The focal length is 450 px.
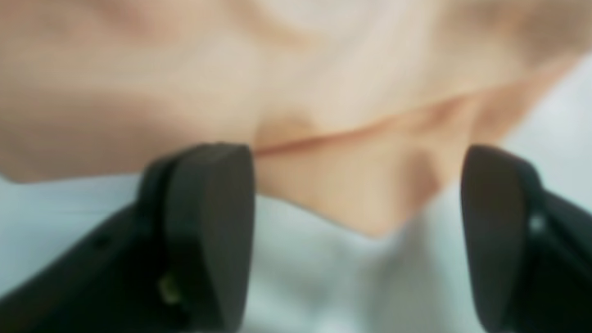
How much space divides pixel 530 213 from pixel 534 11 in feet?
0.276

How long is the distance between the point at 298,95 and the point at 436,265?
0.069 m

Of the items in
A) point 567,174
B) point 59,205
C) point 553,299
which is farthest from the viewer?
point 59,205

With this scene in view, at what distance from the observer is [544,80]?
5.20 inches

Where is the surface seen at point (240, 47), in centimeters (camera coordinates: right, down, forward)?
(-1.7, -3.8, 15.3)

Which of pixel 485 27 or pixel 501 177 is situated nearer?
pixel 501 177

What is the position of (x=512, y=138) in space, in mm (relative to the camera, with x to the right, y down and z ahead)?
(68, -9, 135)

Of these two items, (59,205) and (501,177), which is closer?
(501,177)

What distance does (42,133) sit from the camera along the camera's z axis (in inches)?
6.75

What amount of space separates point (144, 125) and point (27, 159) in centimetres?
5.5

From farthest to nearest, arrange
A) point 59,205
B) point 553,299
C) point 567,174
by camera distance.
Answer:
1. point 59,205
2. point 567,174
3. point 553,299

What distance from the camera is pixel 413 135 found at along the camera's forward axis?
0.138 metres

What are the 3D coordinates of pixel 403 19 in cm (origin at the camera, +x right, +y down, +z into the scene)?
(3.4, -4.6, 14.1)

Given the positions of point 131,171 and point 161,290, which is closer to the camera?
point 161,290

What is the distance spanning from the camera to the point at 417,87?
0.135 metres

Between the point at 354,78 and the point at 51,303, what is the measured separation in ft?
0.331

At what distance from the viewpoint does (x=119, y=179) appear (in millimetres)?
173

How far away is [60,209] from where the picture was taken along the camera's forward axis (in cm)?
17.9

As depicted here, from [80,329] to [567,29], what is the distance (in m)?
0.143

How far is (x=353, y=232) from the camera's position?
0.463 ft

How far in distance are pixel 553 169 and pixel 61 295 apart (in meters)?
0.130

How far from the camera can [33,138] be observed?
174mm

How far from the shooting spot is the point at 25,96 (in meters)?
0.171
